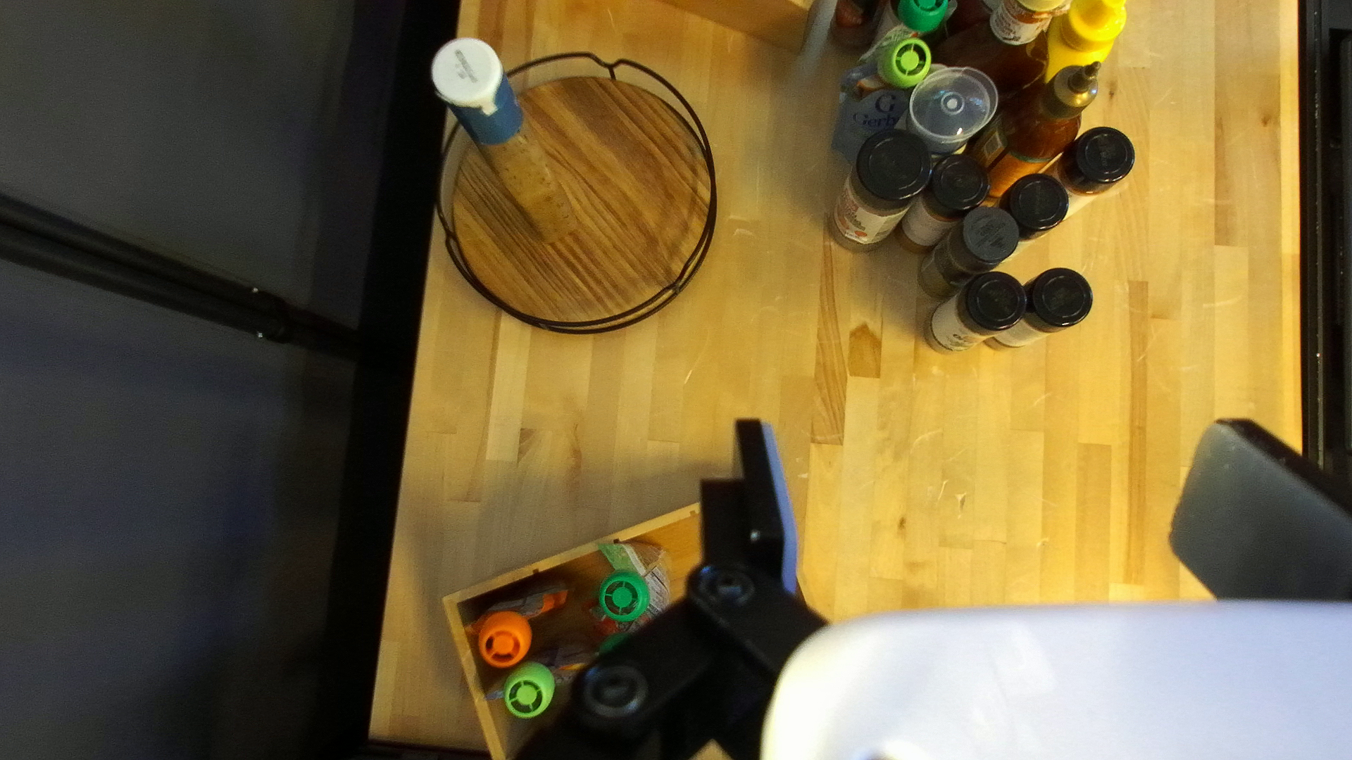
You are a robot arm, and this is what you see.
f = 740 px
For a two-finger grasp, how wide is the black-lidded jar seen at 979,243? [m]
That'd be about 0.040 m.

What depth does the camera see the black-lidded jar seen at 979,243 at? [m]
The depth is 0.540 m.

How far is the round tray seen at 593,281 from where the picture was taken? [m]
Estimated at 0.640 m.

